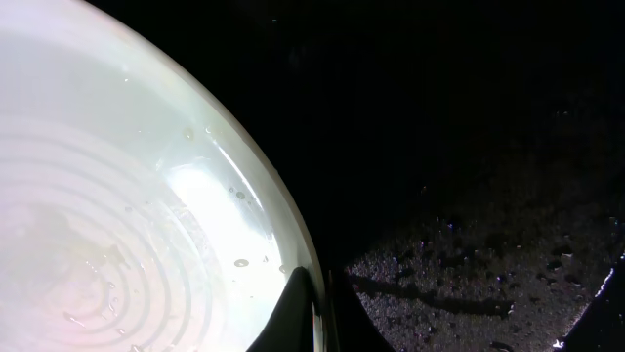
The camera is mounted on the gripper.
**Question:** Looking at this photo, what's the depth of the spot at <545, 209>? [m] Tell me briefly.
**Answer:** I'd say 0.092m.

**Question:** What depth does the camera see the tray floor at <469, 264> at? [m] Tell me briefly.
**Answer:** 0.101m or so.

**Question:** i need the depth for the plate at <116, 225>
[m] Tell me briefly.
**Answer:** Its depth is about 0.102m.

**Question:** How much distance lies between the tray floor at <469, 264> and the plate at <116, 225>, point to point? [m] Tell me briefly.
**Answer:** Around 0.114m, point to point.

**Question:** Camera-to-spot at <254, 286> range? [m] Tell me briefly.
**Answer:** About 0.105m.

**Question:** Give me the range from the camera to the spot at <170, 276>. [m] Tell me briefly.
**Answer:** Looks like 0.106m.

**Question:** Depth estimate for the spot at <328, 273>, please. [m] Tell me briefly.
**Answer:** Roughly 0.099m from the viewpoint.

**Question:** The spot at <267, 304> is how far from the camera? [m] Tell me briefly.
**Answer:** I'd estimate 0.108m.

